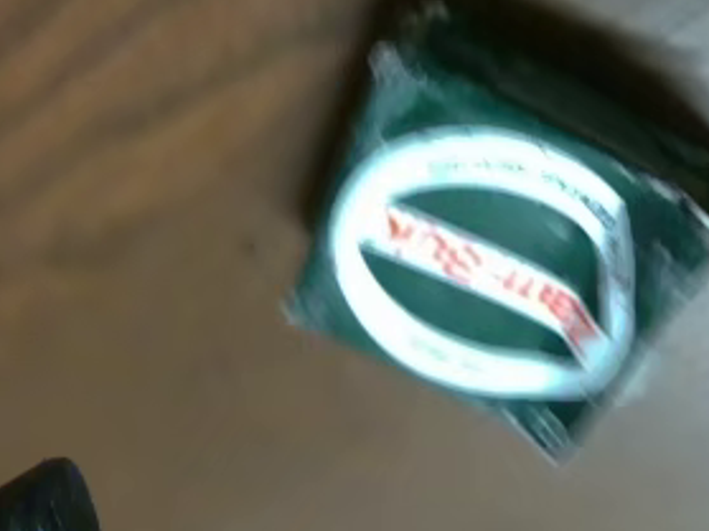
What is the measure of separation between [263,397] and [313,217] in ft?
0.191

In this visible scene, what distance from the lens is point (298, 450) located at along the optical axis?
0.221 m

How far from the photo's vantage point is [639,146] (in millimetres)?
127

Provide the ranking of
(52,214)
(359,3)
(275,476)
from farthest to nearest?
(275,476) > (52,214) > (359,3)

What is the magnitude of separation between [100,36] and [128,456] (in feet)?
0.405

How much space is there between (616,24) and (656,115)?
0.018 m

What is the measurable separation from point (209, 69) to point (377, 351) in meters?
0.063

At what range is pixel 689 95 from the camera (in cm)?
13.5

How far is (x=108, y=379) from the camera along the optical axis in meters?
0.227

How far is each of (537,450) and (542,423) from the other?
4.4 cm

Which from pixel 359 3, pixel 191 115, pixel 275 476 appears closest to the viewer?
pixel 359 3

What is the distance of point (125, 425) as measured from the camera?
23.6cm

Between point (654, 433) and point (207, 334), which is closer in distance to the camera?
point (654, 433)

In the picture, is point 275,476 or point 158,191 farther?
point 275,476

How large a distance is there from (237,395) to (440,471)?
0.178 ft

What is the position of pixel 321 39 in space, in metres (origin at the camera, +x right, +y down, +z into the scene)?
(-0.006, -0.042, 0.153)

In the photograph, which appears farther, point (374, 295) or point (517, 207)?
point (374, 295)

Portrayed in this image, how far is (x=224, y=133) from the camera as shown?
17.2 centimetres

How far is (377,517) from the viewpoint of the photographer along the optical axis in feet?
0.747

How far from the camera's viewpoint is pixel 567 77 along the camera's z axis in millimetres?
139

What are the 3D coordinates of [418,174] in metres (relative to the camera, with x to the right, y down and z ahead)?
(0.010, -0.015, 0.132)

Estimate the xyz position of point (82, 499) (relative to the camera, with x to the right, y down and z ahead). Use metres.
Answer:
(-0.030, 0.027, 0.102)

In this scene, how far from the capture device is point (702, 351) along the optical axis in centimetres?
16.5
